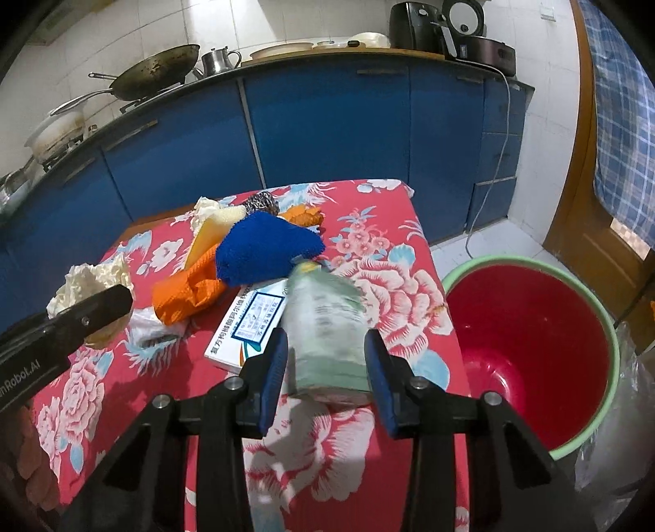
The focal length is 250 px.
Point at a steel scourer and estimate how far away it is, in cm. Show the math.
Pixel: (262, 203)
Edges: (242, 202), (278, 203)
Size in pixels = sqrt((278 - 242)**2 + (203 - 202)**2) = 36 px
Real size ~ 4.6 cm
Depth = focal length * real size / size in pixels = 250 * 4.6 / 36 = 31.9 cm
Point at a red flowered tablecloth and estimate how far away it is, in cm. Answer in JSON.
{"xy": [393, 221], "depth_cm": 29.2}
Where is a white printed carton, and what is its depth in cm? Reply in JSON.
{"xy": [250, 323], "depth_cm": 18.5}
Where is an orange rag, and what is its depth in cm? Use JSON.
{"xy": [188, 291], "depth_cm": 17.9}
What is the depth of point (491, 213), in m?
1.072
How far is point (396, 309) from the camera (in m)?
0.200
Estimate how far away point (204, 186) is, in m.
0.565
